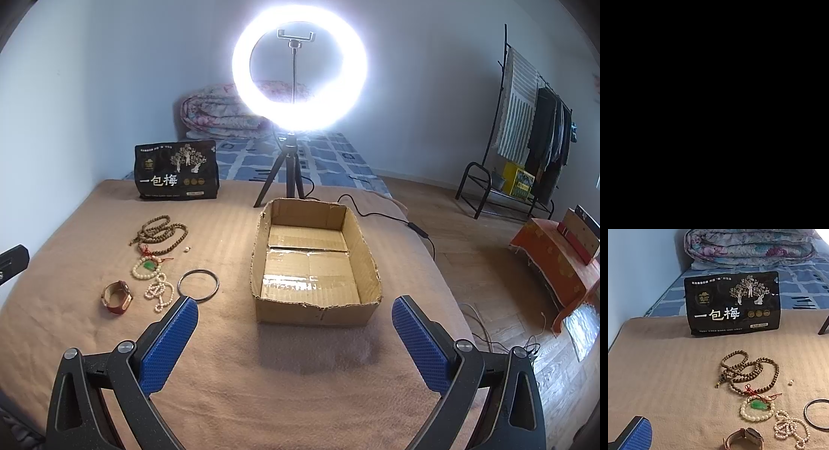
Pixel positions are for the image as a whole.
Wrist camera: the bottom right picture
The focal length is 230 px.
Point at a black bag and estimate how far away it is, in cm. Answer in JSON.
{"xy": [733, 304], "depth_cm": 55.6}
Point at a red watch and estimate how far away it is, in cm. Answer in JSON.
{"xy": [743, 447], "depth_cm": 32.5}
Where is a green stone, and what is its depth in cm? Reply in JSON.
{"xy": [757, 404], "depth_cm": 39.4}
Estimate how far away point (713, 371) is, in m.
0.47
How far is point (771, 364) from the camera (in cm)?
48.3
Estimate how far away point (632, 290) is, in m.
0.69
